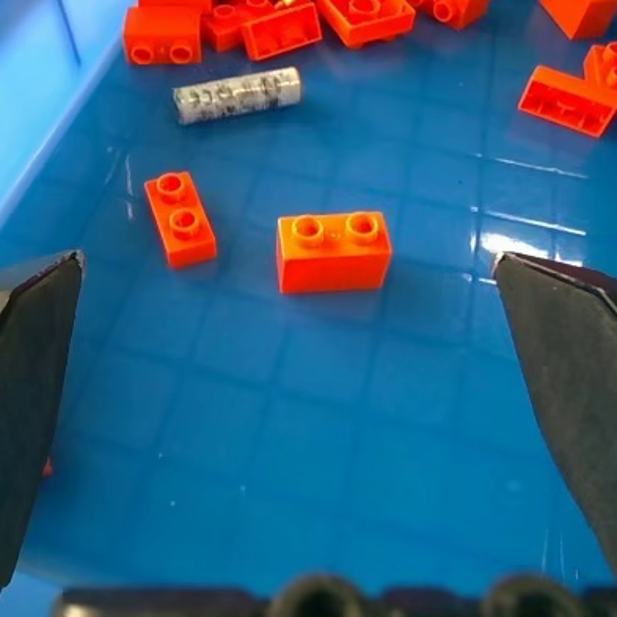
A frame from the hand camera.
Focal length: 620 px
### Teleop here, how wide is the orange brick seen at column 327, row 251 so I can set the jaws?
0.032 metres

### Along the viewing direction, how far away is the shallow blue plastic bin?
0.159 metres

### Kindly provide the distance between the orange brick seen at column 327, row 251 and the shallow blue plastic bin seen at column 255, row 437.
0.053 metres

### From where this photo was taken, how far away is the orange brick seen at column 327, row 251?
0.173 metres

